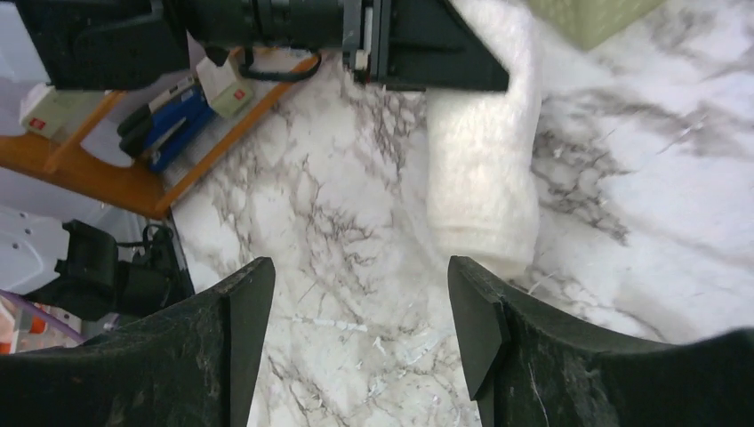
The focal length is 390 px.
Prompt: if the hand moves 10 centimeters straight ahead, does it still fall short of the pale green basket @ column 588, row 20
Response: Yes.

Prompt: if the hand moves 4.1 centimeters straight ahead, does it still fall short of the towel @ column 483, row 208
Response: Yes.

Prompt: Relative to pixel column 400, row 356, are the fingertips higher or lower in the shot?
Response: Higher.

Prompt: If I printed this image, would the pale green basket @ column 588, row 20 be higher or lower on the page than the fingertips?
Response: Higher.

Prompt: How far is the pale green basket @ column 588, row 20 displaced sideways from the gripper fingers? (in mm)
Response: Right 176 millimeters.

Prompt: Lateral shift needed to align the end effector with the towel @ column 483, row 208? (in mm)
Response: Right 66 millimeters.

